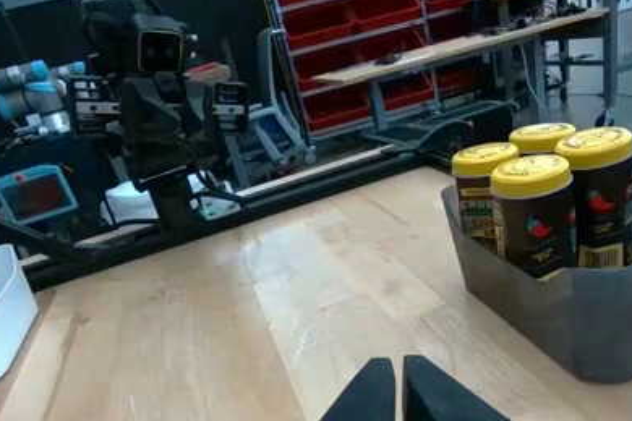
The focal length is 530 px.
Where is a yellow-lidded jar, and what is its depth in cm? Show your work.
Pixel: (533, 138)
Opposite edges: (511, 140), (566, 136)
Size in pixels = √((566 - 511)² + (140 - 136)²) = 55 px
Real size ≈ 3.8 cm
Distance from the camera = focal length × real size / size in pixels = 530 × 3.8 / 55 = 36.6 cm
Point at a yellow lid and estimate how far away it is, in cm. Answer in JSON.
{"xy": [595, 148], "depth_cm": 33.5}
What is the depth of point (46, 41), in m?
4.033
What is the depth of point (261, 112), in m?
2.913
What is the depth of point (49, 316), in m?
0.604
